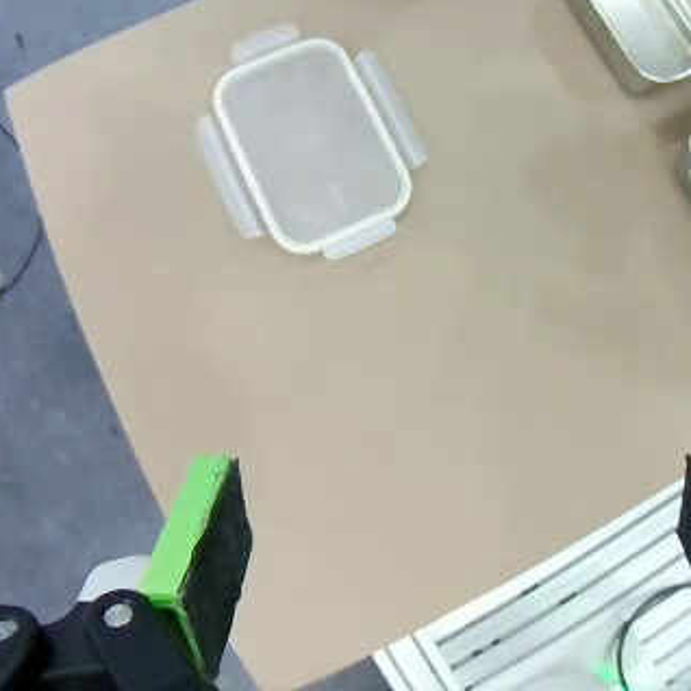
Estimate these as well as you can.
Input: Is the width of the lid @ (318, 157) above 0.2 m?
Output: No
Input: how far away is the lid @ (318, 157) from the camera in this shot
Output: 679 mm
